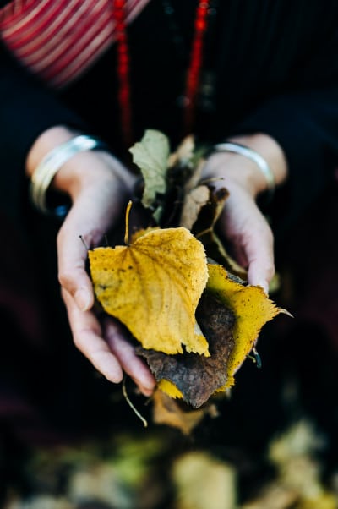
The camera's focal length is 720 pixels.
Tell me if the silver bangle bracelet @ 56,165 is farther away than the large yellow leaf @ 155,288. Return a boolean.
True
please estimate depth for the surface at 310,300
Its depth is about 0.608 metres.
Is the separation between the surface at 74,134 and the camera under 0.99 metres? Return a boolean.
True
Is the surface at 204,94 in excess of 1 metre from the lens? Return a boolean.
False
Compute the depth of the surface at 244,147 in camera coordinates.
About 0.519 metres.
